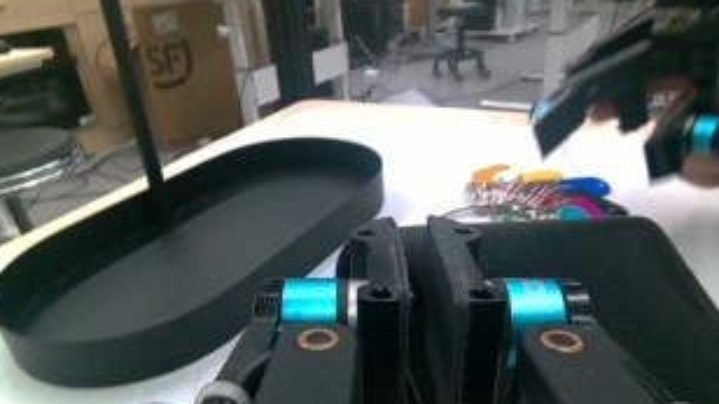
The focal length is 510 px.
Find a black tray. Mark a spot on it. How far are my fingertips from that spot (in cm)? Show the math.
Where the fingertips would meet: at (409, 290), depth: about 11.4 cm
Black tray: at (120, 300), depth: about 31.4 cm
Ahead = object depth - fingertip depth = 31.4 - 11.4 = 20.0 cm
Right of the fingertips: about -16.3 cm
Down from the fingertips: about 1.9 cm
Distance = sqrt(ahead^2 + right^2 + down^2) = sqrt(20.0^2 + (-16.3)^2 + 1.9^2) = 25.9 cm
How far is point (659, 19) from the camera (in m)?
0.27
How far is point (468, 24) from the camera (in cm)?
387.2
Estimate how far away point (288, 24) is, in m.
1.35
